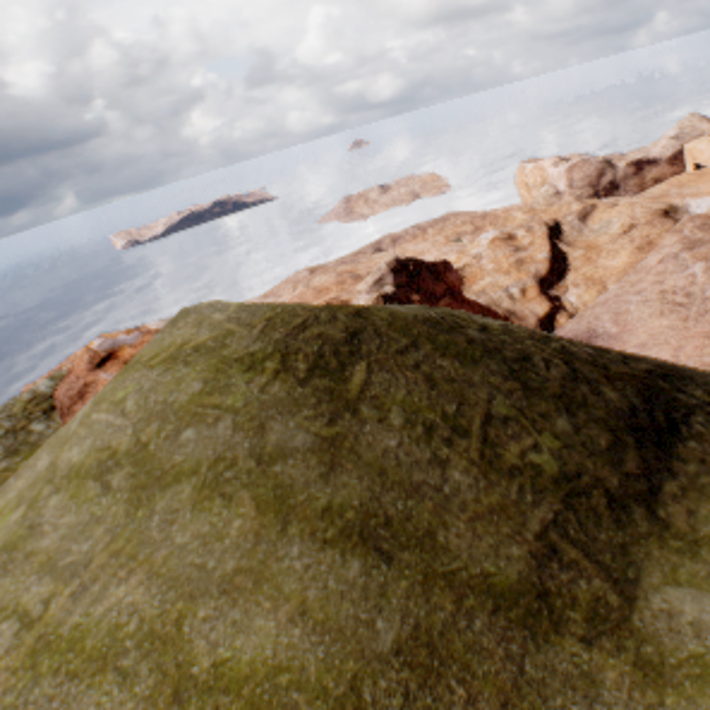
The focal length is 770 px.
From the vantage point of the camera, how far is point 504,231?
63768 mm

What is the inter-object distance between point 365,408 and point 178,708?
631 centimetres

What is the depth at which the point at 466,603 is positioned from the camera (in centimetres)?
1286

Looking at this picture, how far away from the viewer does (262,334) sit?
18.5 meters

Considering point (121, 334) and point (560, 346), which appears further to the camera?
point (121, 334)

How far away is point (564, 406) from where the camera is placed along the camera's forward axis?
17521 mm

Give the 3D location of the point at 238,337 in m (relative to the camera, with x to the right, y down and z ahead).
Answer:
(-2.70, -0.56, 18.62)

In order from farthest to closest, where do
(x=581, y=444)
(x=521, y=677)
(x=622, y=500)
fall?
(x=581, y=444), (x=622, y=500), (x=521, y=677)

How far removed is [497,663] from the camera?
12035 mm

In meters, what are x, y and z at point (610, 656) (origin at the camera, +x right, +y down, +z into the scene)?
(3.80, 4.27, 12.20)

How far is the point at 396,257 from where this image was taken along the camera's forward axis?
37.5m

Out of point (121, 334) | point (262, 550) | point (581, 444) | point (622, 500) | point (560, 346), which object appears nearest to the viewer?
point (262, 550)

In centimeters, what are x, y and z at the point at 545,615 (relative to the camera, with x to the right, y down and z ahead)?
(300, 388, 1279)

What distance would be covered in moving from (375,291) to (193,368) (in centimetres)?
1646

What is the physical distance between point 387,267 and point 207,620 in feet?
82.3

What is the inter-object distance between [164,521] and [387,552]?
14.0 feet

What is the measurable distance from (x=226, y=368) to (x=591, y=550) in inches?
331

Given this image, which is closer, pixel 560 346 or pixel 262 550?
pixel 262 550

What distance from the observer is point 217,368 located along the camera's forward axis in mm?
17734

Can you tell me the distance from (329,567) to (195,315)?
8812 mm

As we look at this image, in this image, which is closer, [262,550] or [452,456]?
[262,550]

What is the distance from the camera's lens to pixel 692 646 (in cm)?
1232

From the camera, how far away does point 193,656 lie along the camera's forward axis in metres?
12.6
